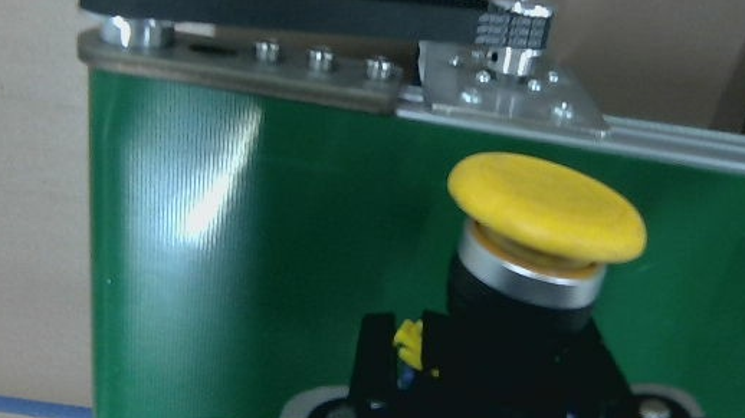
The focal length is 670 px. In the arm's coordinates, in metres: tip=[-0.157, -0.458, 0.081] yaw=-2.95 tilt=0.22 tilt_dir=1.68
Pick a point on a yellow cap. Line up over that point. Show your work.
Yellow cap: at (550, 209)
Spot straight below the gripper: (475, 353)
Gap right in the image ≈ 0.014 m
Gap up in the image ≈ 0.043 m
Image right, in the arm's axes = (cos(yaw), sin(yaw)) = (cos(-2.95), sin(-2.95)) = (-0.982, -0.190)
Image up, in the arm's axes = (-sin(yaw), cos(yaw)) = (0.190, -0.982)
Move = gap right × image right + gap up × image up = 0.014 × (-0.982, -0.190) + 0.043 × (0.190, -0.982) = (-0.006, -0.045) m
Goal = tip + move = (-0.157, -0.458) + (-0.006, -0.045) = (-0.163, -0.503) m
Length of the move = √((-0.006)² + (-0.045)²) = 0.045 m
Lined up to begin with (within 0.02 m)? 0.045 ≥ 0.02, so no
